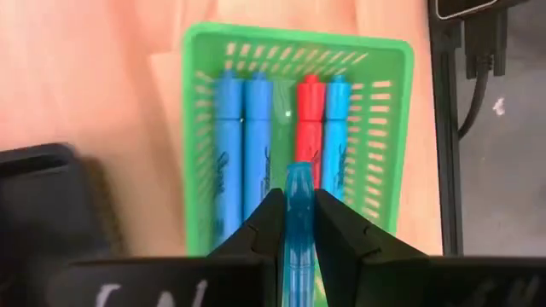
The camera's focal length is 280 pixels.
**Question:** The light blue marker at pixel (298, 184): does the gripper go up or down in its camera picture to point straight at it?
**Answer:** up

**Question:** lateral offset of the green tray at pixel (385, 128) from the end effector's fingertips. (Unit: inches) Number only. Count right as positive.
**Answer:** 2.1

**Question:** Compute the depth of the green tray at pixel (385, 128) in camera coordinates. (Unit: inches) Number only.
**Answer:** 6.2

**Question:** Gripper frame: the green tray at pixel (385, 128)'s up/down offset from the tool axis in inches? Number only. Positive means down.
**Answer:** -0.6

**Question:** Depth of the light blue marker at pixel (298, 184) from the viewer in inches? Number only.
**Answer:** 3.9

